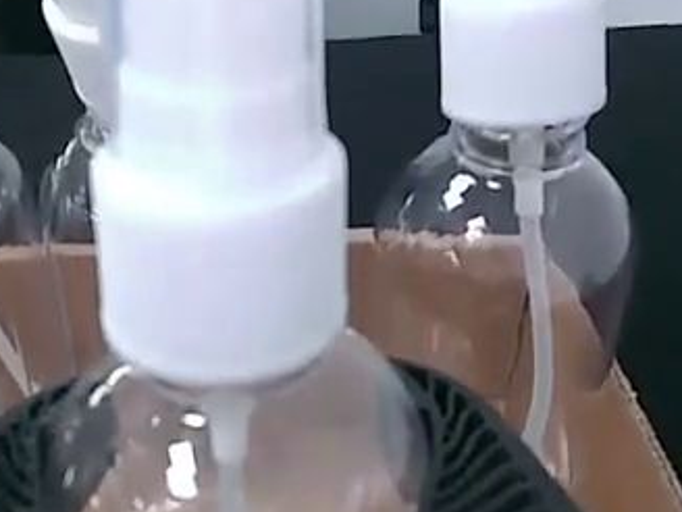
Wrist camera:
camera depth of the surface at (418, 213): 15 centimetres
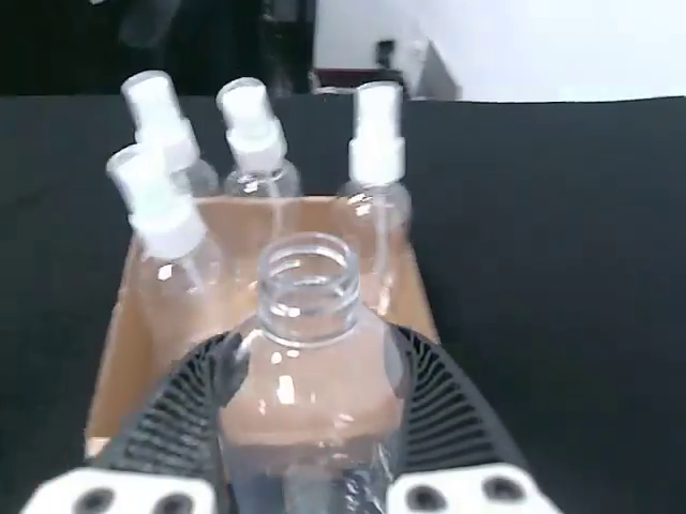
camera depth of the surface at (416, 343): 12 centimetres
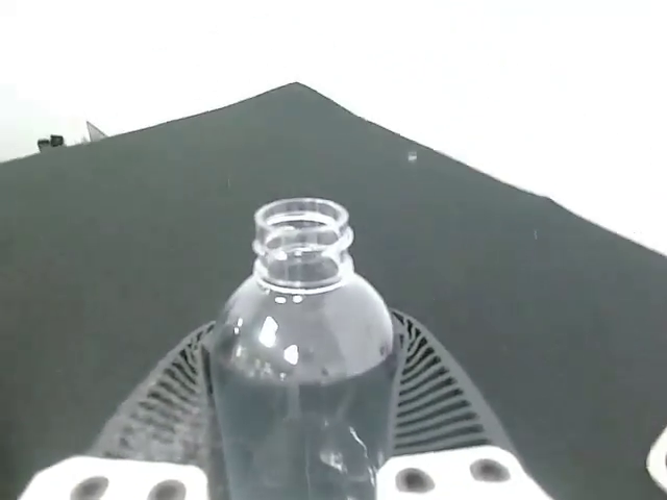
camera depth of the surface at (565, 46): 35 centimetres
